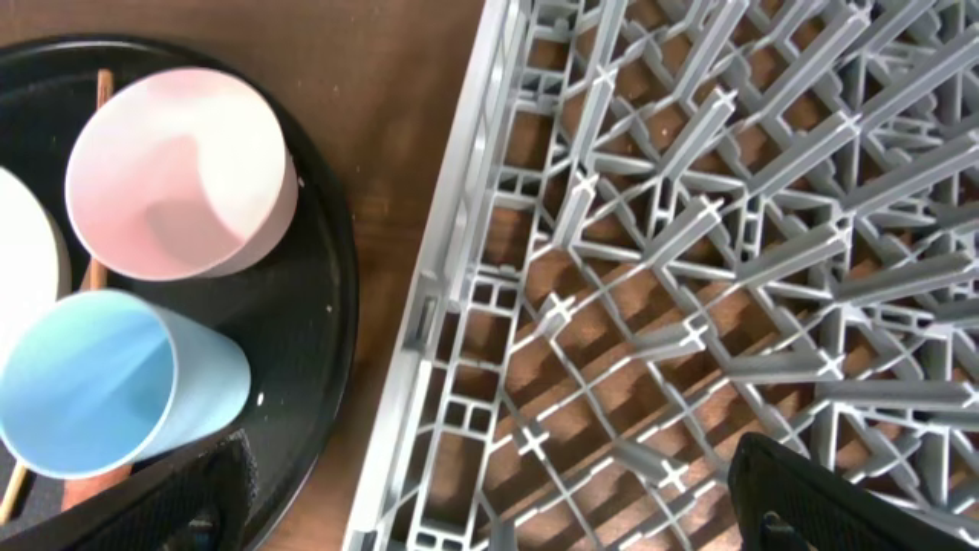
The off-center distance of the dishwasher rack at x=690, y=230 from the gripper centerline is 3.6 in right.
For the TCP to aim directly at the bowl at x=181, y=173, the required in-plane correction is 7.6 in left and 0.0 in up.
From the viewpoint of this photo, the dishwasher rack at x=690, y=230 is 8.8 in away.
